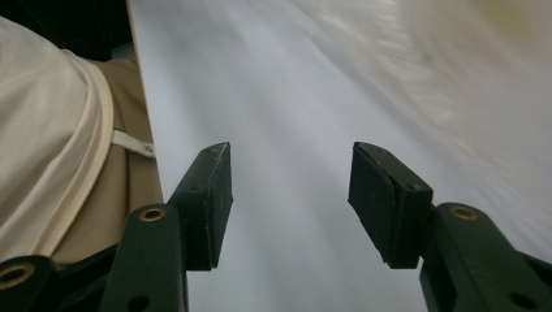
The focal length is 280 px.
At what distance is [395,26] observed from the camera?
0.27m

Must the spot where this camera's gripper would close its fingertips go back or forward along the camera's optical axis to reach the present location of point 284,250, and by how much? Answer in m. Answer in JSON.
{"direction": "forward", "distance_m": 0.051}

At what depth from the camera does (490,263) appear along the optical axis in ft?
0.18

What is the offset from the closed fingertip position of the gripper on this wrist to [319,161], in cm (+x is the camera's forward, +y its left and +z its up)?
(8.2, -2.1, 0.2)

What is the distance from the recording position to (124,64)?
1.189 ft

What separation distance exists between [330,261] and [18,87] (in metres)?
0.25

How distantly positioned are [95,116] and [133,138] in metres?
0.04

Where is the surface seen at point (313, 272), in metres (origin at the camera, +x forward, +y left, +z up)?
(0.154, -0.020, -0.064)

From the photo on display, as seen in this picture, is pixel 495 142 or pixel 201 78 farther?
pixel 201 78

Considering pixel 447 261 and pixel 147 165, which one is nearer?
pixel 447 261

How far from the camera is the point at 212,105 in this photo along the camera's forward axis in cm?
24.5

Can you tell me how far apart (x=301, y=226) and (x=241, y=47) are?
0.660 ft

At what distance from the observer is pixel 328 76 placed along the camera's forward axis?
0.24 meters

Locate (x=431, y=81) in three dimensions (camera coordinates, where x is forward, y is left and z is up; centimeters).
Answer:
(22.0, -12.2, 5.8)

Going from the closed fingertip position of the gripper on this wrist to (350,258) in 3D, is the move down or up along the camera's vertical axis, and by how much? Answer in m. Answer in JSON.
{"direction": "down", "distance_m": 0.050}

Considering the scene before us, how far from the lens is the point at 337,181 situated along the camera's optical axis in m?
0.18

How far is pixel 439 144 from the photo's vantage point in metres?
0.19

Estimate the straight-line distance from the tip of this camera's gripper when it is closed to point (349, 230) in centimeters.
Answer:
7.2

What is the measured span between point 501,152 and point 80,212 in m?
0.30

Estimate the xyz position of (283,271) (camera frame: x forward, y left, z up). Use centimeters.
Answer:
(15.7, -0.4, -6.4)

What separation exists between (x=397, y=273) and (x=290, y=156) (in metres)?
0.10

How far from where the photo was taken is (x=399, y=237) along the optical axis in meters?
0.07

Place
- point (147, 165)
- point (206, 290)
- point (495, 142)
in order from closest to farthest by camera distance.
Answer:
point (206, 290), point (495, 142), point (147, 165)

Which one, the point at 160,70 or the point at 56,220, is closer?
the point at 56,220

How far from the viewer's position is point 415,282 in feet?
0.47

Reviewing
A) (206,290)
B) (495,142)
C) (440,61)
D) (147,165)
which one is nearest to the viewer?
(206,290)

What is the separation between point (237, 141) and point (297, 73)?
0.09 m
